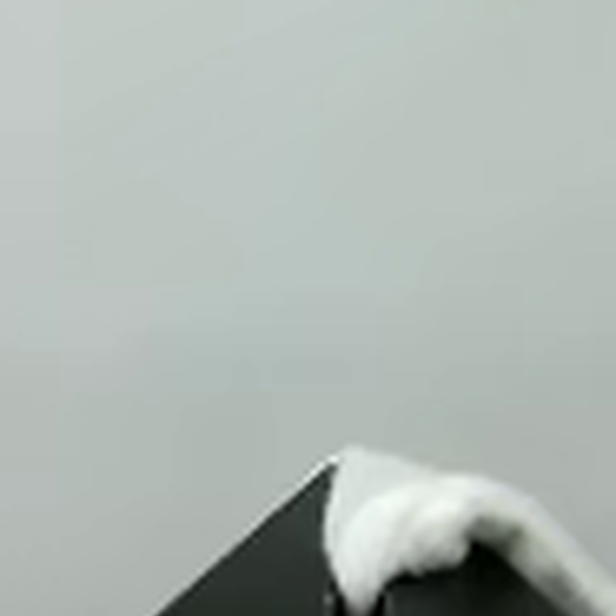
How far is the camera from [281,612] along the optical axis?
0.128 metres

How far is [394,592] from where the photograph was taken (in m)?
0.135

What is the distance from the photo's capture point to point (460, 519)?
142 millimetres

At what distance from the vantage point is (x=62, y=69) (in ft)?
1.988

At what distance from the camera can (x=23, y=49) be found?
1.988ft

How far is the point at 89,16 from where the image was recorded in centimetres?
60.2

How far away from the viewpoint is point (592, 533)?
624 millimetres

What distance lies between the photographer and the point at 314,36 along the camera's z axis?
59.6cm

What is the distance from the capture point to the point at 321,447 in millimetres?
626

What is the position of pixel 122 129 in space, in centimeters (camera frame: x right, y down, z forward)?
(-7.5, -7.2, 60.8)
